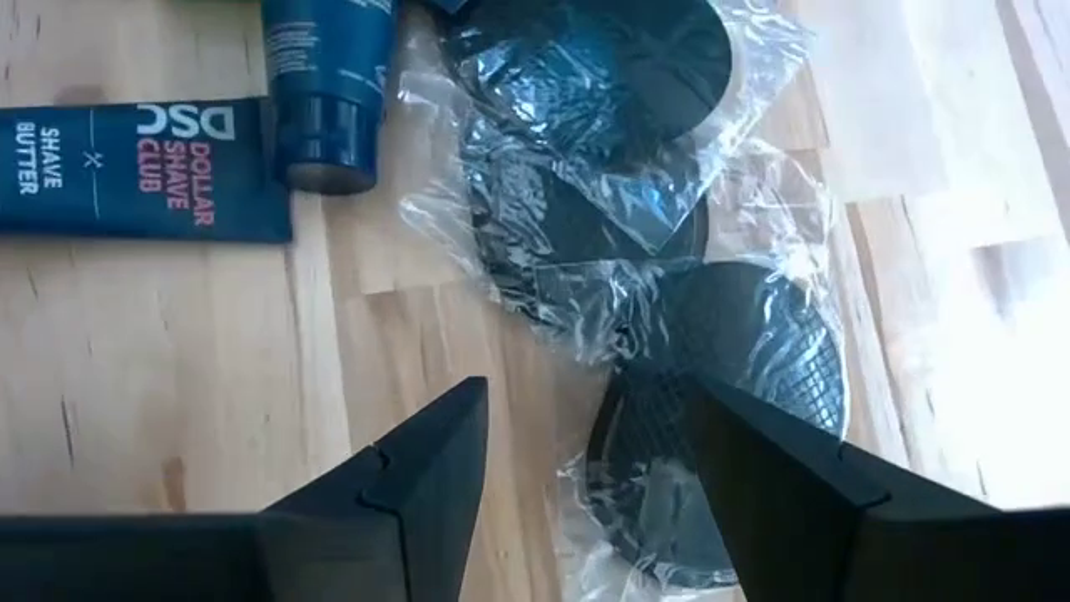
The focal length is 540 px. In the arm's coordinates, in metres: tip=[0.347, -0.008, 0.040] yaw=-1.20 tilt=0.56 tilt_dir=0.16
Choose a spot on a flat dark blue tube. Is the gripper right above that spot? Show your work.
Flat dark blue tube: pixel (142, 169)
Going straight down, the gripper lands at: (558, 396)
Error right in the image ≈ -0.112 m
Error up in the image ≈ 0.057 m
Image right, in the arm's axes = (cos(yaw), sin(yaw)) = (cos(-1.20), sin(-1.20)) = (0.362, -0.932)
Image up, in the arm's axes = (-sin(yaw), cos(yaw)) = (0.932, 0.362)
Move = error right × image right + error up × image up = -0.112 × (0.362, -0.932) + 0.057 × (0.932, 0.362) = (0.013, 0.125) m
Target = tip + move = (0.347, -0.008) + (0.013, 0.125) = (0.360, 0.117) m
Distance to move = √(0.013² + 0.125²) = 0.126 m
Lined up (within 0.02 m)? 0.126 ≥ 0.02, so no
